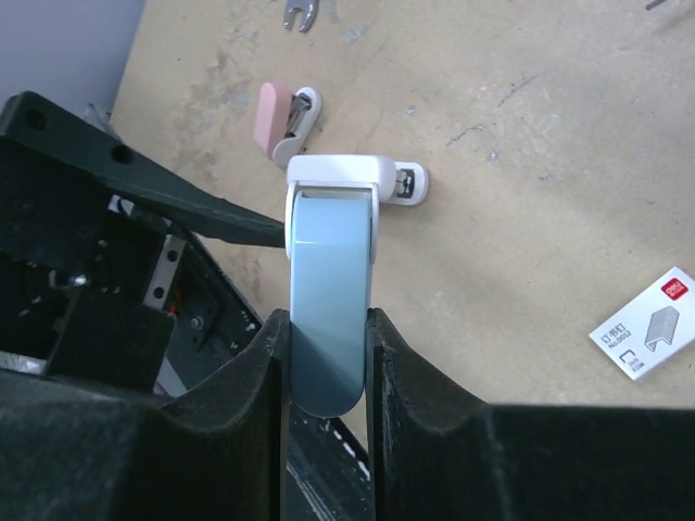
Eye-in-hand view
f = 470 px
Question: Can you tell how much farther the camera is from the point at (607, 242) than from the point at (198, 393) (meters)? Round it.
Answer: 0.18 metres

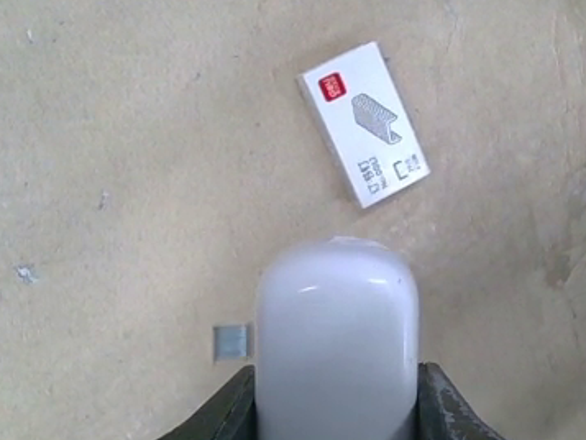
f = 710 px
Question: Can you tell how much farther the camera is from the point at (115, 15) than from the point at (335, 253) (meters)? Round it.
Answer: 0.14 metres

